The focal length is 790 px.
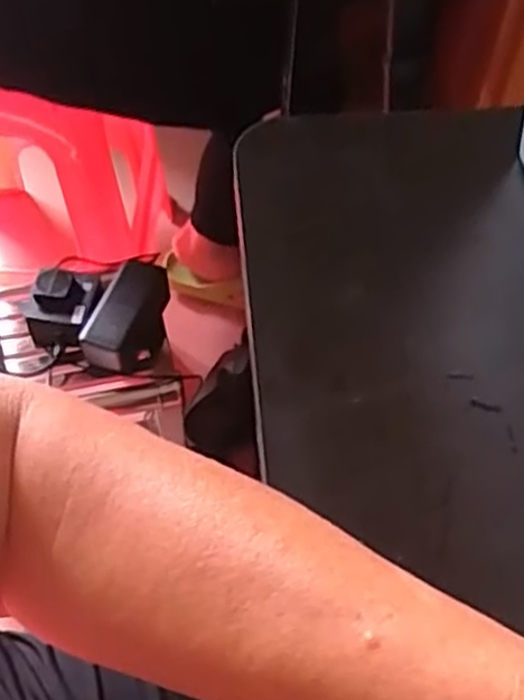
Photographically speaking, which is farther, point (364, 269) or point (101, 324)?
point (101, 324)

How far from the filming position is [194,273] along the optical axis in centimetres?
136.5

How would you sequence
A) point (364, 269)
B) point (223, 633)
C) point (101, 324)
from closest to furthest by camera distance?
point (223, 633), point (364, 269), point (101, 324)

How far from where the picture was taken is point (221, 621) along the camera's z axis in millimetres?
236

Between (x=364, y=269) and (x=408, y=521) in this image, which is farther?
(x=364, y=269)

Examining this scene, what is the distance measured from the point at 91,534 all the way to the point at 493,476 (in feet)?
0.559

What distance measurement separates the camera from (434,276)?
1.371ft

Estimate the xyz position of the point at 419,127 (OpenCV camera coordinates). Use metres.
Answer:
(0.088, -0.122, 0.479)

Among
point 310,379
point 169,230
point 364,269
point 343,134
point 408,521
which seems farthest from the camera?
point 169,230

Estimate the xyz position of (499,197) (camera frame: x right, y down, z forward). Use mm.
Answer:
(128, -79, 456)

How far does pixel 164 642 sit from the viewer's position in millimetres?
242

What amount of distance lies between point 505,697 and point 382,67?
0.628m

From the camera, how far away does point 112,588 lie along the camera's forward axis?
0.822 feet

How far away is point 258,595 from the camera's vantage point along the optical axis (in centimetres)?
23.6

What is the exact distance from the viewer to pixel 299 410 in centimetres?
35.2

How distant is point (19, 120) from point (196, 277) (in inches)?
16.93

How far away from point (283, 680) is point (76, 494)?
9.4 cm

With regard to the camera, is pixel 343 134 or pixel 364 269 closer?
pixel 364 269

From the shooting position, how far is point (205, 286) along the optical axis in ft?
4.505

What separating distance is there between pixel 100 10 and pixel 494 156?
722 mm

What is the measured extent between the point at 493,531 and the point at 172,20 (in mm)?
943

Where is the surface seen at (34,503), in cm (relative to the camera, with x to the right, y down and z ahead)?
(-7.9, 5.3, 26.4)

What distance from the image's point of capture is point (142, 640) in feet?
0.807
